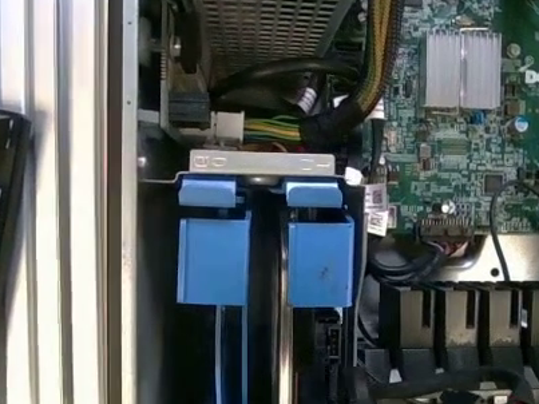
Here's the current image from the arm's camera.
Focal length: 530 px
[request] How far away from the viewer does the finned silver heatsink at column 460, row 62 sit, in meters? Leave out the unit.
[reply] 0.297
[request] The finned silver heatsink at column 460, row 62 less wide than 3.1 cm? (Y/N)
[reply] N
